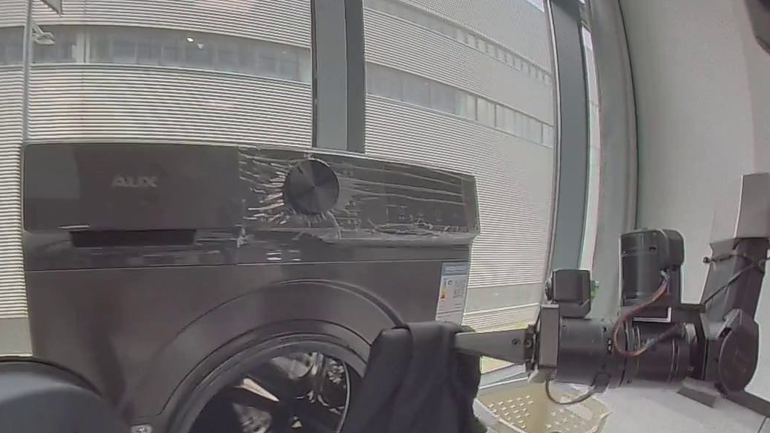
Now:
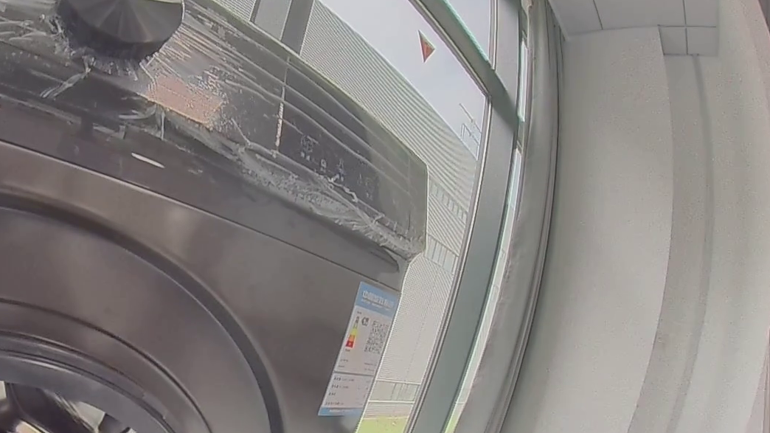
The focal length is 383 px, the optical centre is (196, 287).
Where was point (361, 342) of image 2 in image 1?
[449, 294]
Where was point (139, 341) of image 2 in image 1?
[343, 323]
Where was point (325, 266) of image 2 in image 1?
[422, 263]
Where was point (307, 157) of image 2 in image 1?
[403, 217]
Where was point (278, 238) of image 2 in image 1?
[396, 260]
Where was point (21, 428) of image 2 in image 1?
[246, 384]
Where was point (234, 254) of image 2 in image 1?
[377, 274]
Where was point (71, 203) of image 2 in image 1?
[312, 277]
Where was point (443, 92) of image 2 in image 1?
[498, 6]
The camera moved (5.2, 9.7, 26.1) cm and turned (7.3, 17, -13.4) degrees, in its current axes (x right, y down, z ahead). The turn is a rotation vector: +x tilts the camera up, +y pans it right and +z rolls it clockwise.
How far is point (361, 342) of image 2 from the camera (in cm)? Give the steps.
In image 1: (449, 294)
Lens distortion: too large to triangulate
Depth by eye ≈ 29.3 cm
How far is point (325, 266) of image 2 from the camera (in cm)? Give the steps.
In image 1: (422, 263)
Lens distortion: too large to triangulate
Depth by eye ≈ 25.3 cm
